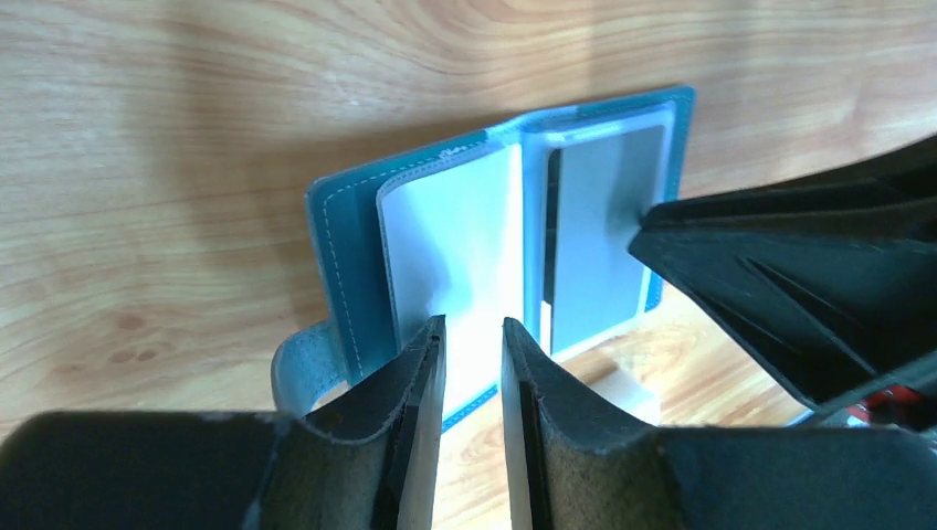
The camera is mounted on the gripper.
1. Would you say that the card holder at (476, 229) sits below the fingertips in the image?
No.
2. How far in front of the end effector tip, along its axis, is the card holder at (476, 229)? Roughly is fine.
Around 2 centimetres.
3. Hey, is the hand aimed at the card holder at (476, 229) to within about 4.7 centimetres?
Yes.
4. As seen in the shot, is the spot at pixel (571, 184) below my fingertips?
No.
